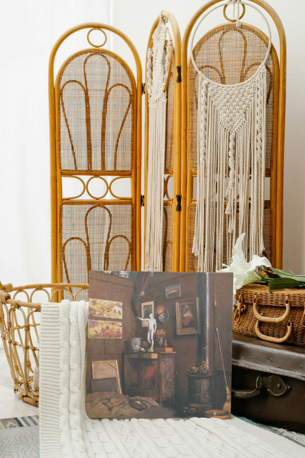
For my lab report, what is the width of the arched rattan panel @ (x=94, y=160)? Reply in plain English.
Maybe 0.43 m.

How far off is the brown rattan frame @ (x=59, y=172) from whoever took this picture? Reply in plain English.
Estimated at 3.36 m.

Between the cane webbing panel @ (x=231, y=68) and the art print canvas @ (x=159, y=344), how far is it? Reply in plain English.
1.27 m or so.

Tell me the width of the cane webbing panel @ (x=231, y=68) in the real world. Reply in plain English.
Probably around 0.36 m.

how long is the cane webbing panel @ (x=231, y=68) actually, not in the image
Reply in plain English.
Looks like 0.63 m.

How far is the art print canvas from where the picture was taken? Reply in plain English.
2.35 m from the camera.

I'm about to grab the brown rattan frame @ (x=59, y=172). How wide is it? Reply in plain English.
Looks like 0.42 m.

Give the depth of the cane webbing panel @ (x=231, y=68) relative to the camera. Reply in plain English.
Approximately 2.98 m.

